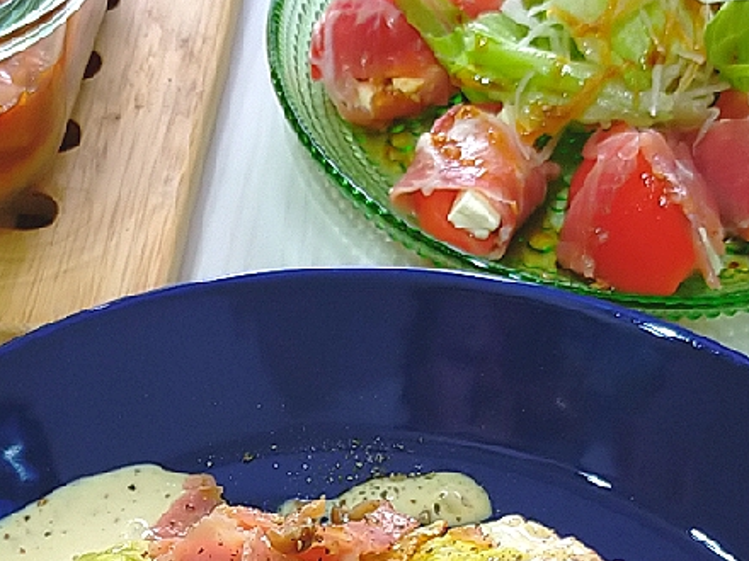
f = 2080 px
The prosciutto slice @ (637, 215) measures 4.0 cm across.
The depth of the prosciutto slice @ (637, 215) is 48.5 cm.
